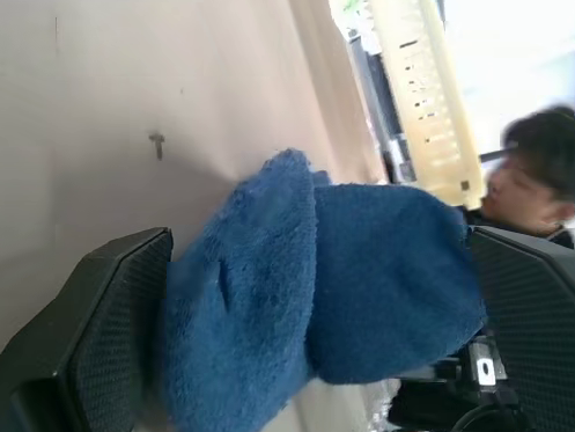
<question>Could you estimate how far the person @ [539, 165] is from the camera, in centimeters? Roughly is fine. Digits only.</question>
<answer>79</answer>
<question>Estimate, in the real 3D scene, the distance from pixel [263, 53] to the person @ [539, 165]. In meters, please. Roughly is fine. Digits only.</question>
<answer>0.72</answer>
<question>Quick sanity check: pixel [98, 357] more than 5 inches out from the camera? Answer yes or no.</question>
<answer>no</answer>
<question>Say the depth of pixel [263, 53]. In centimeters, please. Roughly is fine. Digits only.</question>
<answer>22</answer>
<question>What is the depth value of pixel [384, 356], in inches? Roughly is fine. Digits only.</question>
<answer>7</answer>
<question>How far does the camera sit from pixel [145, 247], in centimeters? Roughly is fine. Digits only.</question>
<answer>8</answer>
